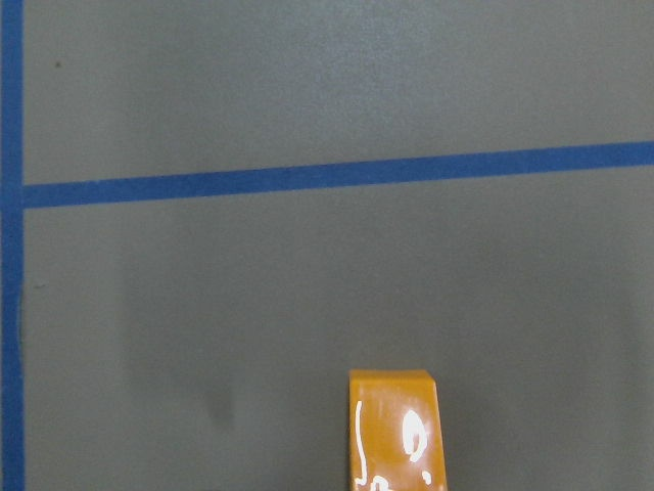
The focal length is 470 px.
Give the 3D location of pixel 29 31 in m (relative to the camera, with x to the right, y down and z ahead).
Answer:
(-0.131, -0.093, 0.205)

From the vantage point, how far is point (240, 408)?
19.2 centimetres

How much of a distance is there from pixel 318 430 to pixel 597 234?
0.454 feet

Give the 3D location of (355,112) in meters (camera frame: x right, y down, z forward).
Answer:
(0.011, -0.055, 0.199)

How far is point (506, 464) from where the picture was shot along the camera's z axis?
0.19 metres

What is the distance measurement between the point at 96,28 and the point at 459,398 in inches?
8.62

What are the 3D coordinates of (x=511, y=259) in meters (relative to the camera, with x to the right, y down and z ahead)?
(0.075, 0.006, 0.193)

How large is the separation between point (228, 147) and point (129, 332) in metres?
0.09

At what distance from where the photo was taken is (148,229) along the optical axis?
198mm

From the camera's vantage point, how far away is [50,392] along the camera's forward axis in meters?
0.20

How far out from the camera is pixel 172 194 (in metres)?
0.20

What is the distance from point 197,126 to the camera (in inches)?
7.88

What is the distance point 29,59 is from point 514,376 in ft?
0.80

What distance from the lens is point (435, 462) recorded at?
156 mm

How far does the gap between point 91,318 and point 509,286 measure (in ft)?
0.57

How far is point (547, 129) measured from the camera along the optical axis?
0.20 m

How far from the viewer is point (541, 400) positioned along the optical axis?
189 mm

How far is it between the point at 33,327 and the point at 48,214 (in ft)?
0.16
